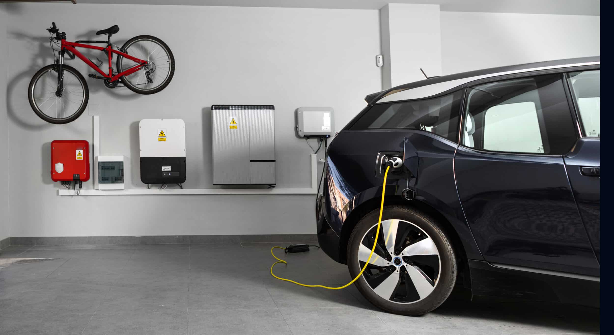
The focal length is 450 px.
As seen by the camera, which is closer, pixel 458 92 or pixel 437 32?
pixel 458 92

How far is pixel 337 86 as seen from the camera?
5.89m

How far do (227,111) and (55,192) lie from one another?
7.60 feet

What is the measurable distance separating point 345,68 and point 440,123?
11.3 ft

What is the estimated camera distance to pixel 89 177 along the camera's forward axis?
5449 mm

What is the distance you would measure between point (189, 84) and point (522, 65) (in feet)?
13.7

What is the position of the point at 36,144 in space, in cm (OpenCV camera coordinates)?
(-330, -28, 545)

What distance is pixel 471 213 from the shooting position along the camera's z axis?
94.9 inches

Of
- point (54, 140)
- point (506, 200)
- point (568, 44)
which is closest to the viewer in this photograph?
point (506, 200)

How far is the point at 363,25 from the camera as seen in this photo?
5.95m

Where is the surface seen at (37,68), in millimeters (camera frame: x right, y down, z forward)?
(-3288, -1201, 5461)

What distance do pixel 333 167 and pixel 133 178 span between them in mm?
3481

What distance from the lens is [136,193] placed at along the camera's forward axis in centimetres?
552

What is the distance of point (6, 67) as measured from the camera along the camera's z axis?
539cm

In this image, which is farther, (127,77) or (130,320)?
(127,77)

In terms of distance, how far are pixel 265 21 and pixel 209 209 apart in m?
2.50

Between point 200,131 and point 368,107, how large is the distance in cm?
320

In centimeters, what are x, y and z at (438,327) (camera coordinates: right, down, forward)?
(72, 88, 247)

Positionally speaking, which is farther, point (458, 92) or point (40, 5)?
point (40, 5)

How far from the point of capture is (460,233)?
2451mm

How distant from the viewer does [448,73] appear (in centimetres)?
622

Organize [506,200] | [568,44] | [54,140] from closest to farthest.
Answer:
1. [506,200]
2. [54,140]
3. [568,44]

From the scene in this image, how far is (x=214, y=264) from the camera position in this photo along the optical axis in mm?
4328
